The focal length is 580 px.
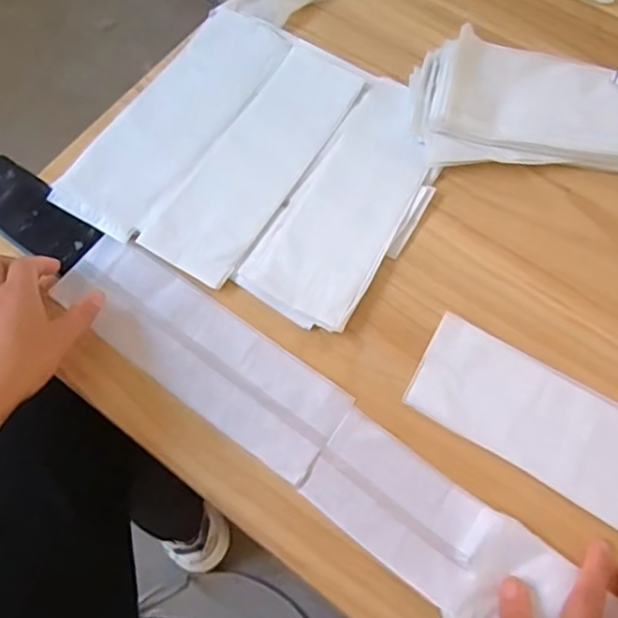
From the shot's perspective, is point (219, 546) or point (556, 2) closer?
point (556, 2)

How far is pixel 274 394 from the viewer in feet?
1.465

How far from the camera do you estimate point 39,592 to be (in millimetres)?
400

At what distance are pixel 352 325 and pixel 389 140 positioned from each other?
7.07 inches

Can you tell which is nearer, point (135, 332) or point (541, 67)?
point (135, 332)

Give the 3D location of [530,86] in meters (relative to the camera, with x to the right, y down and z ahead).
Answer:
(0.200, -0.201, 0.526)

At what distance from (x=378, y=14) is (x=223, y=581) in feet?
2.598

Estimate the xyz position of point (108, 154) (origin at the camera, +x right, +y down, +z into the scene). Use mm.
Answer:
(-180, -138, 504)

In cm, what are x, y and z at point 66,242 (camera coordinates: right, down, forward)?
(-20.9, -5.7, 48.6)

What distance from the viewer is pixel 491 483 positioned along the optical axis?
0.440 metres

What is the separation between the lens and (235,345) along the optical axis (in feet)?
1.493

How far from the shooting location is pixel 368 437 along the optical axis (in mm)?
442

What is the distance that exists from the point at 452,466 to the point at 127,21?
1389 millimetres

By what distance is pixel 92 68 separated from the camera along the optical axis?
1.329m

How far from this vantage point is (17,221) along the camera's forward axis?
49.7cm

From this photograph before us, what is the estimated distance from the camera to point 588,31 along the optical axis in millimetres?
594

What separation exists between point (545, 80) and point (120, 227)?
402mm

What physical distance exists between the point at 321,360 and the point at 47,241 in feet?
0.843

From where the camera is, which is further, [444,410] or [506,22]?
[506,22]

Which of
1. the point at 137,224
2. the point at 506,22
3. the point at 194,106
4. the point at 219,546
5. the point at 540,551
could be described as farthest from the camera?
the point at 219,546

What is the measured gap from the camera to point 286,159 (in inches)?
20.26

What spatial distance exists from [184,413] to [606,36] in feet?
1.810

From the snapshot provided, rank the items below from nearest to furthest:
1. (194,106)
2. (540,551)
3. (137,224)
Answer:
(540,551), (137,224), (194,106)
